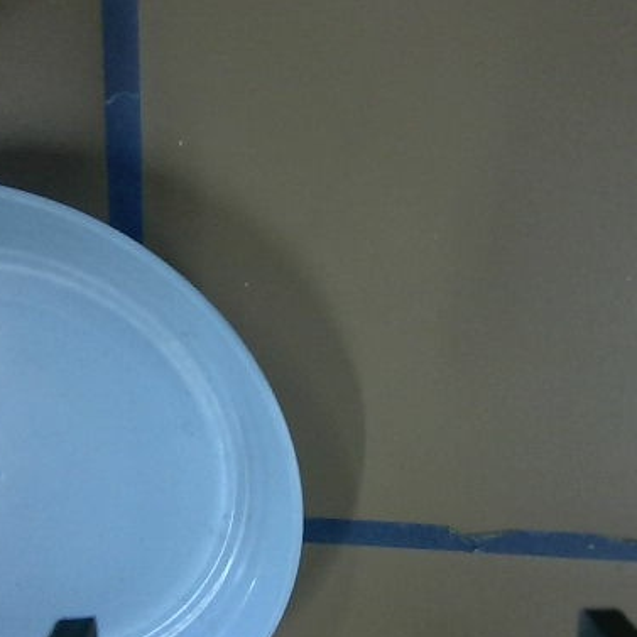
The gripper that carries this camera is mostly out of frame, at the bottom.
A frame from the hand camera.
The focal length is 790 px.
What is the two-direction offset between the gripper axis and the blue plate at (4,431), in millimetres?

You'd move 98 mm to the left and 21 mm up.

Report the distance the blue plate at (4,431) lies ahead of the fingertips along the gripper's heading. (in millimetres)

93 mm forward.

